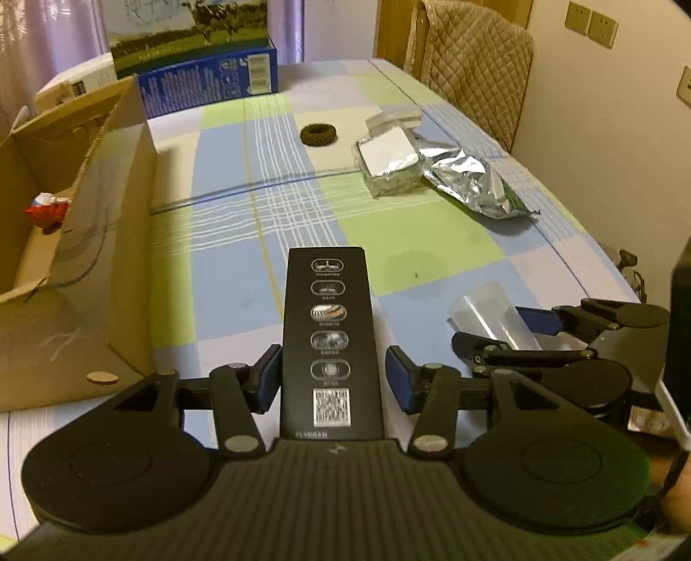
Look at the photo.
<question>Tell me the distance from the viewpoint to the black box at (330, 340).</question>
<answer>14.2 centimeters</answer>
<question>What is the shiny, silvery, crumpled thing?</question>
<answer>It is a foil bag or wrapper.</answer>
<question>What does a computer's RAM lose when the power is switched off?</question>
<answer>The data stored in it</answer>
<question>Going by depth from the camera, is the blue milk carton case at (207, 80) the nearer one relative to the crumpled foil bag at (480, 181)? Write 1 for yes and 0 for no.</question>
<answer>0</answer>
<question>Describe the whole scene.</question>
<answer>A gripper with black jaws reaches over a table with a checked cloth, with a tall black box between its jaws. Around it are an open cardboard box, some packaging, a clear plastic cup and a small dark ring. A chair with a quilted cover stands by the table near a plain wall.</answer>
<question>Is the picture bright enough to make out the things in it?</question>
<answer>Yes, the scene is lit well enough to see the objects clearly.</answer>
